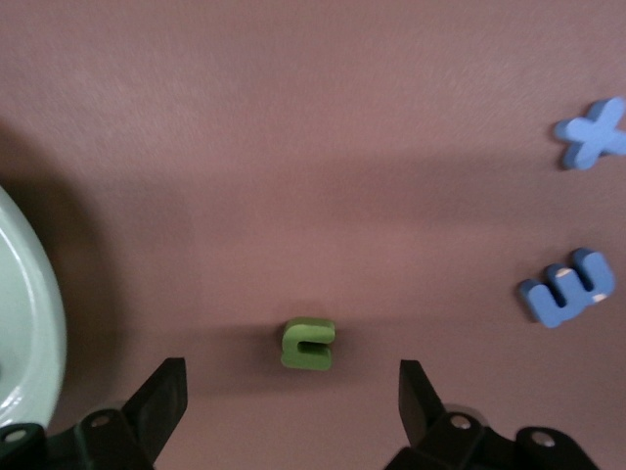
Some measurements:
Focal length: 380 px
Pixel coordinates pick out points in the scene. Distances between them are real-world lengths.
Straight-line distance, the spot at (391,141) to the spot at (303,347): 10.3cm.
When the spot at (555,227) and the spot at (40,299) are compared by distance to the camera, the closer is the spot at (40,299).
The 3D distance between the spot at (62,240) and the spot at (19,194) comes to 2.6cm.
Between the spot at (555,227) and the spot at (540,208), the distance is 1.2cm.
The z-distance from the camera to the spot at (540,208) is 16.9cm.
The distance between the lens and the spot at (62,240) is 17.1cm.
